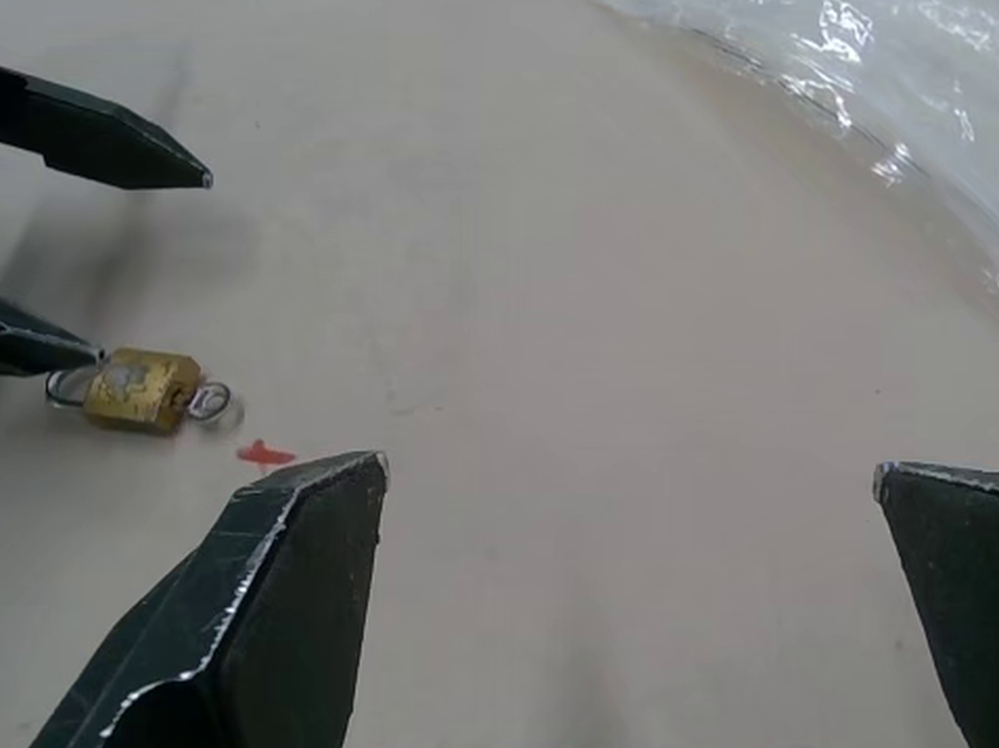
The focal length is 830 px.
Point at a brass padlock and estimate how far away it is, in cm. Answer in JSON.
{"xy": [143, 391], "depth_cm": 21.9}
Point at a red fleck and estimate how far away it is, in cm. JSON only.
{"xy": [258, 454], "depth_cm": 21.5}
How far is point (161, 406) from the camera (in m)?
0.218
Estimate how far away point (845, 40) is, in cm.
28.5
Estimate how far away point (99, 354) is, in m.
0.227
